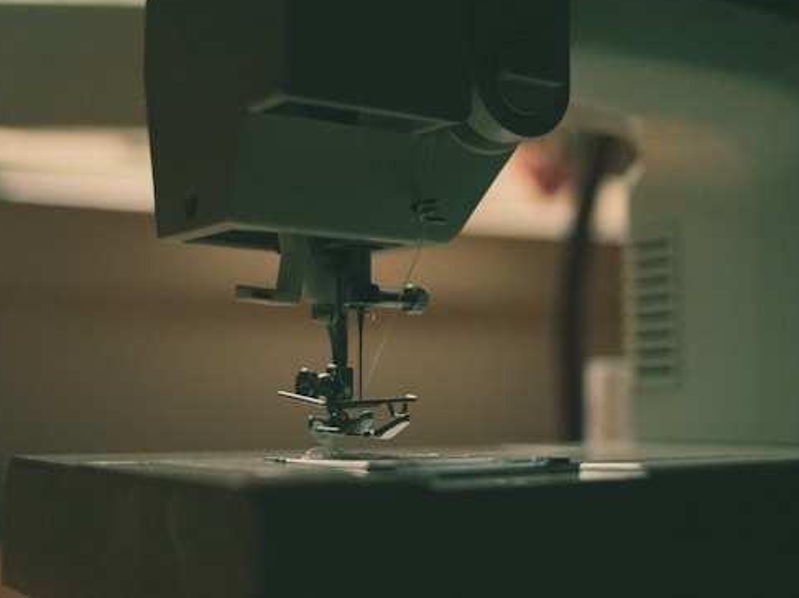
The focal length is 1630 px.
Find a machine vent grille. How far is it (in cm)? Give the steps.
Position in the image: (653, 306)
Edge pixels: (653, 381), (656, 227)
Apparent size = sqrt((656 - 653)**2 + (381 - 227)**2) = 154 px
Actual size ~ 5.1 cm
Distance from the camera = focal length * actual size / apparent size = 1630 * 5.1 / 154 = 54.0 cm
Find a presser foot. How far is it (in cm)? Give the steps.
Position in the image: (355, 421)
Edge pixels: (277, 393), (411, 419)
Apparent size = sqrt((411 - 277)**2 + (419 - 393)**2) = 136 px
Actual size ~ 3.4 cm
Distance from the camera = focal length * actual size / apparent size = 1630 * 3.4 / 136 = 40.8 cm
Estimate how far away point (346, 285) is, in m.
0.41
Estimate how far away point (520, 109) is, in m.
0.40
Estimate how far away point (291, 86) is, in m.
0.37
